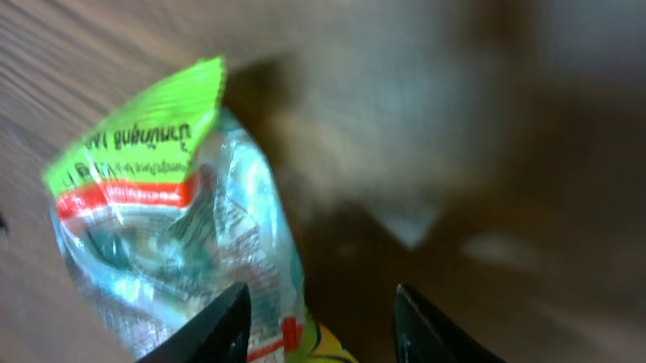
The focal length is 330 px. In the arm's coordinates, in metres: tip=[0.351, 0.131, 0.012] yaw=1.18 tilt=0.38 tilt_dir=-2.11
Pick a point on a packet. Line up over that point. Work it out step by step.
Packet: at (172, 230)
Spot straight below the gripper: (341, 261)
Error right in the picture ≈ -0.043 m
Error up in the picture ≈ 0.019 m
Picture right, in the arm's axes = (cos(yaw), sin(yaw)) = (cos(1.18), sin(1.18)) = (0.381, 0.925)
Picture up, in the arm's axes = (-sin(yaw), cos(yaw)) = (-0.925, 0.381)
Move = error right · picture right + error up · picture up = -0.043 · (0.381, 0.925) + 0.019 · (-0.925, 0.381) = (-0.034, -0.033) m
New position = tip + move = (0.351, 0.131) + (-0.034, -0.033) = (0.317, 0.098) m
Distance to move = √((-0.034)² + (-0.033)²) = 0.047 m
Lined up already (within 0.02 m)? 0.047 ≥ 0.02, so no
